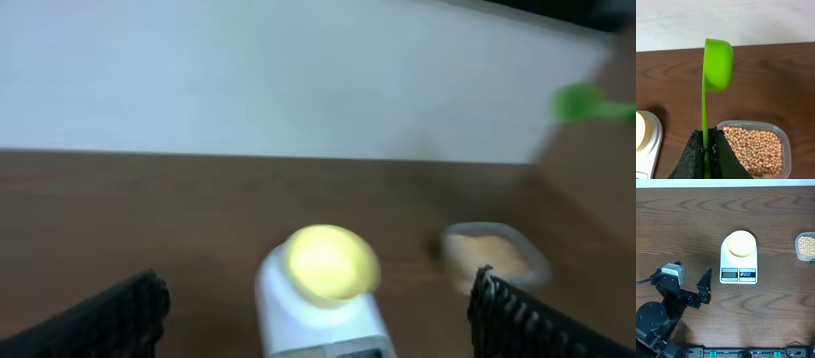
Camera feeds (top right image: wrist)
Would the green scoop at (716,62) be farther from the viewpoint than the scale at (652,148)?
no

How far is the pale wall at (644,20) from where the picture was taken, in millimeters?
about 482 millimeters

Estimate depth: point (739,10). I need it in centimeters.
about 45.6 centimeters

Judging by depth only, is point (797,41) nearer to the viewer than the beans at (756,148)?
no

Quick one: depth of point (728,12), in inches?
about 18.1 inches

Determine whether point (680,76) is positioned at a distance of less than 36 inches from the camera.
yes

